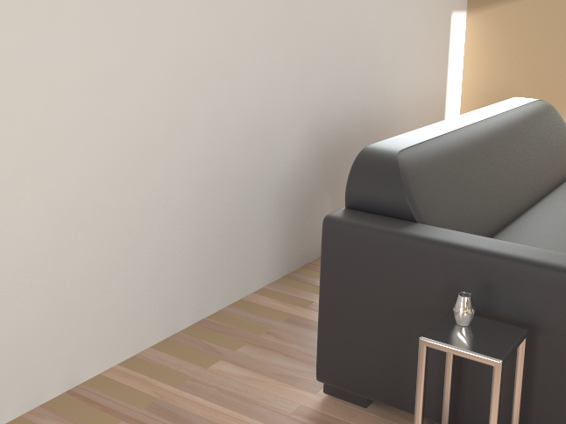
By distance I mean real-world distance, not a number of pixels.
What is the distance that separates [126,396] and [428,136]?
1.45m

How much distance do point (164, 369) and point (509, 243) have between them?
1.34m

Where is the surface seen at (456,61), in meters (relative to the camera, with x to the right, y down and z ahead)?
(1.23, -1.06, 5.35)

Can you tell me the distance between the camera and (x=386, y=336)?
2.55 m

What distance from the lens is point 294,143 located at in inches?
147

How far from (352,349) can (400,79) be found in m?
2.39

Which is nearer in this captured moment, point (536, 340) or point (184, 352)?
point (536, 340)

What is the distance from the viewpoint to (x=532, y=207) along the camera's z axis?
3420mm

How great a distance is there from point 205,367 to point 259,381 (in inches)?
8.8

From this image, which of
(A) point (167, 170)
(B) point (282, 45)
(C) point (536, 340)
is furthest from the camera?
(B) point (282, 45)

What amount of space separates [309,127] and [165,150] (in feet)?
3.49

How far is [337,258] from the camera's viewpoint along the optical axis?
2.59m

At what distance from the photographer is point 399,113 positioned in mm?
4678

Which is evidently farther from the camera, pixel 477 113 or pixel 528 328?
pixel 477 113

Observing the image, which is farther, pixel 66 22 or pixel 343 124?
pixel 343 124

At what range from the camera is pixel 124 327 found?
296 centimetres

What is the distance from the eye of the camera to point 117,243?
2.83 meters

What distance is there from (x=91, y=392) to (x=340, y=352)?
2.85 ft

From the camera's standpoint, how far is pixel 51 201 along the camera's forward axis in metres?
2.53

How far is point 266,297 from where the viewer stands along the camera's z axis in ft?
11.8

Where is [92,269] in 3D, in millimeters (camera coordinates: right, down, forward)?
(-665, 196, 2752)

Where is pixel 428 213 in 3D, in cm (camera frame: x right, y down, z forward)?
(49, 0, 262)

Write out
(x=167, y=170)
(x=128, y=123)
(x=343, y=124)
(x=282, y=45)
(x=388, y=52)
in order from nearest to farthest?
(x=128, y=123)
(x=167, y=170)
(x=282, y=45)
(x=343, y=124)
(x=388, y=52)
